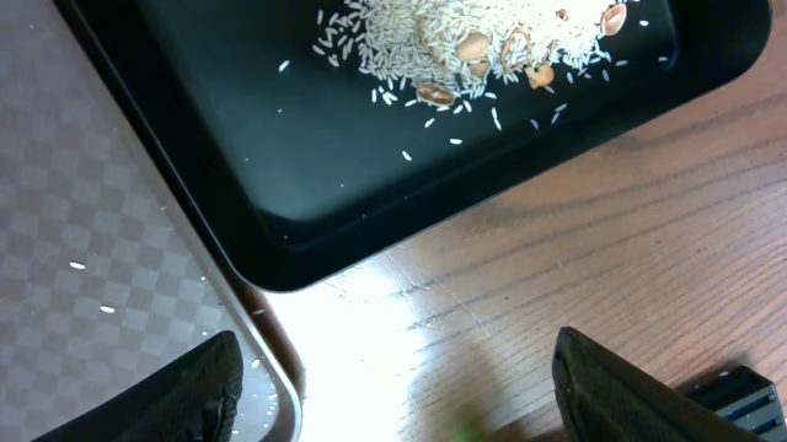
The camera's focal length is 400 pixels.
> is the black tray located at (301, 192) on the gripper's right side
No.
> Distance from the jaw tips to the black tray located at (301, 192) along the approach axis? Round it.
0.13 m.
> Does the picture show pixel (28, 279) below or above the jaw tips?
Above.
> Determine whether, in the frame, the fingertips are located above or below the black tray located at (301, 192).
Below.
